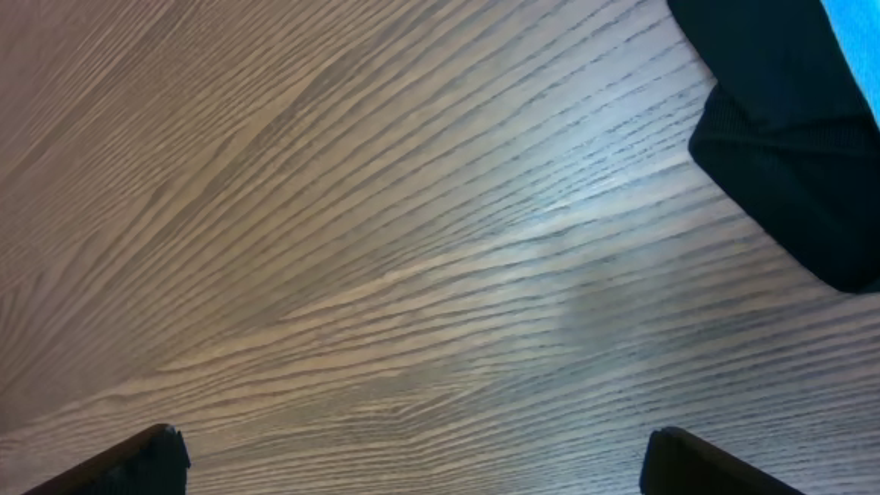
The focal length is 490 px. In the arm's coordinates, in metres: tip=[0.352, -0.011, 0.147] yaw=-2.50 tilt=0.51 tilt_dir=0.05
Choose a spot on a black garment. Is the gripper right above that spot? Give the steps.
Black garment: pixel (788, 149)
Spot straight below the gripper: (554, 298)
Offset right in the picture ≈ 0.083 m
Offset up in the picture ≈ 0.066 m
Picture right, in the arm's axes = (cos(yaw), sin(yaw)) = (cos(-2.50), sin(-2.50)) = (-0.801, -0.598)
Picture up, in the arm's axes = (-sin(yaw), cos(yaw)) = (0.598, -0.801)
Move = offset right × picture right + offset up × picture up = 0.083 × (-0.801, -0.598) + 0.066 × (0.598, -0.801) = (-0.027, -0.103) m
Target = tip + move = (0.352, -0.011) + (-0.027, -0.103) = (0.325, -0.114) m
Distance to move = √((-0.027)² + (-0.103)²) = 0.106 m
Lined up (within 0.02 m)? 0.106 ≥ 0.02, so no
